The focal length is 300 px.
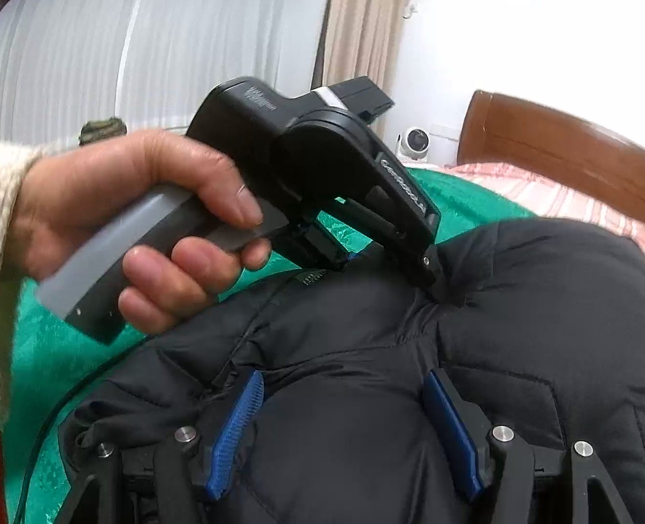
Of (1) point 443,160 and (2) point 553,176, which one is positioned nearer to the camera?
(2) point 553,176

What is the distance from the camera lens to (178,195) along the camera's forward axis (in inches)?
4.30

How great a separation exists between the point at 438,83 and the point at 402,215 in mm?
2364

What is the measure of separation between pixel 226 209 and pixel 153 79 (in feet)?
7.514

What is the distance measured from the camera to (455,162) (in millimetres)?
1959

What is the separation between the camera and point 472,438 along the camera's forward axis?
0.062 m

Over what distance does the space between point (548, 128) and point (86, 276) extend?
2009 millimetres

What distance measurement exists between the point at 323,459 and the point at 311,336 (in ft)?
0.175

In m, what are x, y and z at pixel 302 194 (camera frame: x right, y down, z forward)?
(-0.009, -0.029, 0.126)

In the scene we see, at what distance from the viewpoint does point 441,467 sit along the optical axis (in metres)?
0.068

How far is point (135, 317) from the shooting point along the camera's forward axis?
0.322ft

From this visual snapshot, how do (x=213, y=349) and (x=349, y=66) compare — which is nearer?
(x=213, y=349)

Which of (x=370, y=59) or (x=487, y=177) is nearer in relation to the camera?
(x=487, y=177)

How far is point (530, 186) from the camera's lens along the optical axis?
1.179 meters

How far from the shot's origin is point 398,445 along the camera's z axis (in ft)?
0.258

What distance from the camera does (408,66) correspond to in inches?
79.31

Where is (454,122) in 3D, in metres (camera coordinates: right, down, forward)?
(0.939, -1.050, 1.884)

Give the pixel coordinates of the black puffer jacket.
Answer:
[554, 334]
